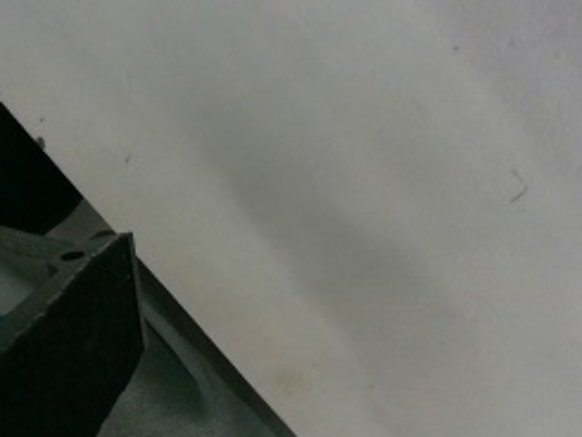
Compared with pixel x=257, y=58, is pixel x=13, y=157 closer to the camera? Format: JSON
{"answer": false}
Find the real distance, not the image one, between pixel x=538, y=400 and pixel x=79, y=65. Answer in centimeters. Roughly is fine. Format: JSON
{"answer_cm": 18}
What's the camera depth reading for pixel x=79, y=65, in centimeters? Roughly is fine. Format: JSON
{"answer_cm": 16}
